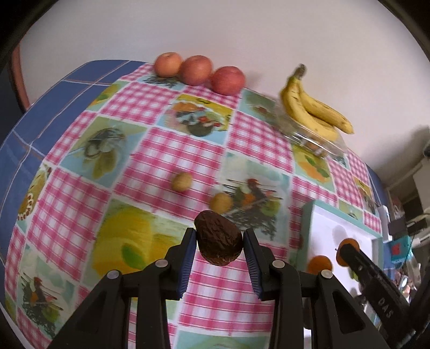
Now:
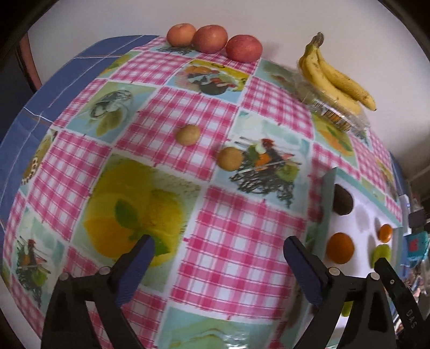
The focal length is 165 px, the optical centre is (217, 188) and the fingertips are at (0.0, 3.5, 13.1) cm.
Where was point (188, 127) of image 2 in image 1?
[181, 173]
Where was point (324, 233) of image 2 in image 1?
[304, 258]
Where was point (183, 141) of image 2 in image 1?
[177, 187]
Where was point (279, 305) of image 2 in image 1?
[269, 320]
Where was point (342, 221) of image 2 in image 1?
[321, 244]
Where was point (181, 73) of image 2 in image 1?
[170, 111]
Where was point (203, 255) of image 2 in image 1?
[203, 287]
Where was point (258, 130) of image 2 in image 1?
[243, 171]
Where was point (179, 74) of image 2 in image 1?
[167, 112]
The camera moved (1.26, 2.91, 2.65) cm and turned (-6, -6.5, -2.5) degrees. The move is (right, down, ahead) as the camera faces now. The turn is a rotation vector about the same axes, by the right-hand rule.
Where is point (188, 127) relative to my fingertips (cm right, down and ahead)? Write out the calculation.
Same point in image 1: (181, 173)
Lens distortion: too large to triangulate
Depth ~ 16.8 cm
Right of the camera ~ -3.1 cm
Down from the camera ~ -6.7 cm
Offset = (right, down, depth) - fingertips = (-3.1, -6.7, 16.8) - (0.0, 3.5, 13.1) = (-3.1, -10.2, 3.7) cm
Is that point where the fingertips would close? no
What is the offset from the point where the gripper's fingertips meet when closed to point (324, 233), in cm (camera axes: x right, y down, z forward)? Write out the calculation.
Same point in image 1: (304, 258)
Lens distortion: too large to triangulate
Depth ~ 15.0 cm
Right of the camera ~ 11.8 cm
Down from the camera ~ 5.0 cm
Offset = (right, down, depth) - fingertips = (11.8, 5.0, 15.0) - (0.0, 3.5, 13.1) = (11.8, 1.5, 1.9) cm
Is that point where the fingertips would close? no
